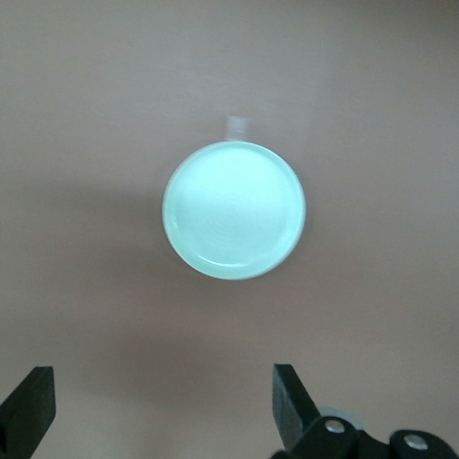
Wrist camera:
Is the plate at (233, 201) positioned less than 20 cm from the arm's fingertips? (Y/N) Answer: N.
